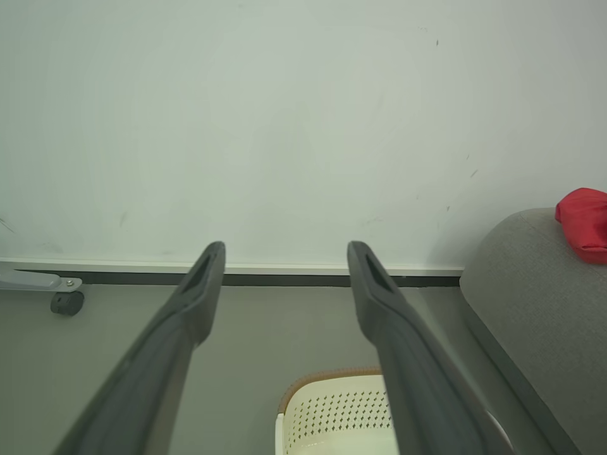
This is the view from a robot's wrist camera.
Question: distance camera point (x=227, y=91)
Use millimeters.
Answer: 546

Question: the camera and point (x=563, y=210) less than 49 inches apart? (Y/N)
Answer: Y

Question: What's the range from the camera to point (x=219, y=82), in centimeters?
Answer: 53.6

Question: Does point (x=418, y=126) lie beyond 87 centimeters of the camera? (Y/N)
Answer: N

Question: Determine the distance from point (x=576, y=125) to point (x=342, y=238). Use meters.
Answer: 0.569

